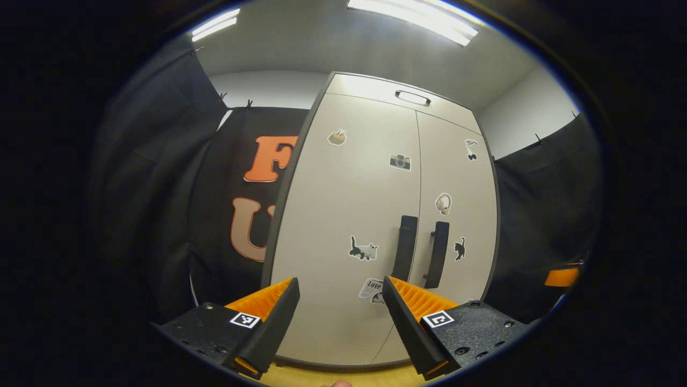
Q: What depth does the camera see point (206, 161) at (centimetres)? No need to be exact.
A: roughly 67cm
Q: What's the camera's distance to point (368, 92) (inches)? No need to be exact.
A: roughly 16in
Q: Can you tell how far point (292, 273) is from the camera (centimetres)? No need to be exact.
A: roughly 25cm
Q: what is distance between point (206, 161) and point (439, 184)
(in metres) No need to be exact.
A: roughly 0.98m
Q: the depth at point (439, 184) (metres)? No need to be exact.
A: roughly 0.32m
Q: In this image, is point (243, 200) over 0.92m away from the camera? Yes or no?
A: no
